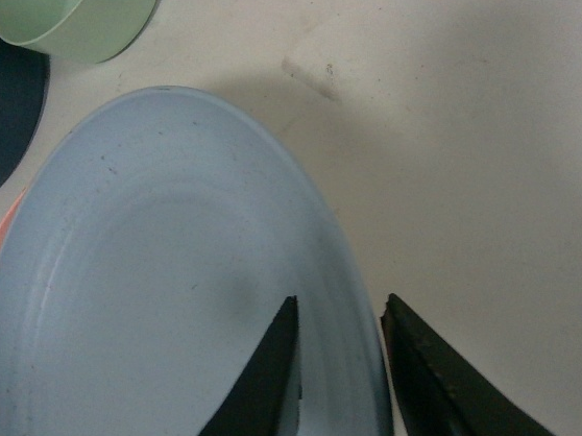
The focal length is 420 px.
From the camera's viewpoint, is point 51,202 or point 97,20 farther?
point 97,20

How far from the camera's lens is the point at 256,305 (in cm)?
13.7

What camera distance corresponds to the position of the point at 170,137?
0.154m

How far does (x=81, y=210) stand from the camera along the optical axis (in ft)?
0.596

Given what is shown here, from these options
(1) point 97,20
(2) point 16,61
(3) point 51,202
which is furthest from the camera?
(2) point 16,61

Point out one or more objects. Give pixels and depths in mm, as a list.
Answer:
- blue plate (165, 298): 157 mm

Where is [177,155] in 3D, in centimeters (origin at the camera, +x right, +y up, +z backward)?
(-4.2, 2.3, -15.5)

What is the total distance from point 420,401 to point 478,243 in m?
0.088

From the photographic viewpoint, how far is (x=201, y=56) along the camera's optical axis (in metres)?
0.235

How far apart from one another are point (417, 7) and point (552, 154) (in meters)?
0.084

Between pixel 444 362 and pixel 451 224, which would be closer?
pixel 444 362

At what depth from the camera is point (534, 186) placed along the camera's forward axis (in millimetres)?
145

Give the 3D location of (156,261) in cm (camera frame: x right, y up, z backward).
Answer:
(-5.2, -1.7, -16.1)

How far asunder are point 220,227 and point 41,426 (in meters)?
0.118

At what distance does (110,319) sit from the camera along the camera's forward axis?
0.170 metres

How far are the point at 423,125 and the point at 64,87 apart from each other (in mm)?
259

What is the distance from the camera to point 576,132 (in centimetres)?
14.0

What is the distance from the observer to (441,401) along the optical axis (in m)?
0.068
